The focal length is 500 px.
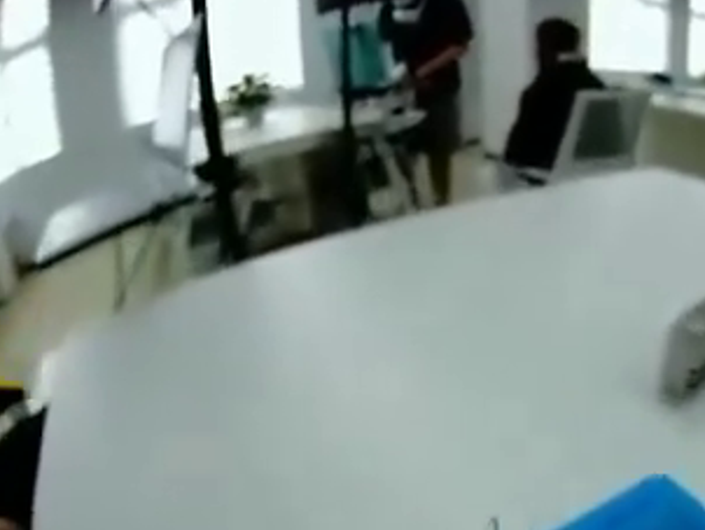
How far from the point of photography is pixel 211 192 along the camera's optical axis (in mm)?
777

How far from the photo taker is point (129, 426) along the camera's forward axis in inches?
15.97

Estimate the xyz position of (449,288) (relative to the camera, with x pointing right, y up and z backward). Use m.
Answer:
(0.107, -0.026, -0.543)

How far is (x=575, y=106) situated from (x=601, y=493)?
1.52 m

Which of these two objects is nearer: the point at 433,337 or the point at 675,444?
the point at 675,444

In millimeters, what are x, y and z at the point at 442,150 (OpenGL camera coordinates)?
(445, 599, -2510)

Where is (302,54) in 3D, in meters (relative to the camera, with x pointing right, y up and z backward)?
(-0.527, 1.804, -4.048)

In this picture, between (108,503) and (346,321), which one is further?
(346,321)

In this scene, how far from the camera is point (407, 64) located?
7.400 ft

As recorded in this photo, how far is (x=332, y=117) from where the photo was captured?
2.37 meters

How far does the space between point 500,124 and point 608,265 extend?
11.889ft

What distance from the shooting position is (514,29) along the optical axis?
131.39 inches

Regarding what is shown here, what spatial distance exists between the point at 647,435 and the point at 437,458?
15.2 cm

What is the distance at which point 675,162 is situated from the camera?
2847 millimetres

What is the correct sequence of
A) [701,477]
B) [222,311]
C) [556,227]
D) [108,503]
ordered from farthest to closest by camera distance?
1. [556,227]
2. [222,311]
3. [108,503]
4. [701,477]

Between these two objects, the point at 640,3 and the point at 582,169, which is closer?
the point at 582,169

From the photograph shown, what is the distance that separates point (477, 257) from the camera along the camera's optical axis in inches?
23.84

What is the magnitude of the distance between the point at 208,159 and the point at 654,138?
120.64 inches

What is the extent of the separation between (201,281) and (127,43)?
3665 mm

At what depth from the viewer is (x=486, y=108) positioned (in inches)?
155.66

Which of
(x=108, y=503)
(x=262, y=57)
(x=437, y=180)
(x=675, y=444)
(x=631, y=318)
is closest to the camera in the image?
(x=675, y=444)

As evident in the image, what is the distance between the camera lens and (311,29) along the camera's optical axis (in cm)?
398.2

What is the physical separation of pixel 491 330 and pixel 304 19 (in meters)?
4.14
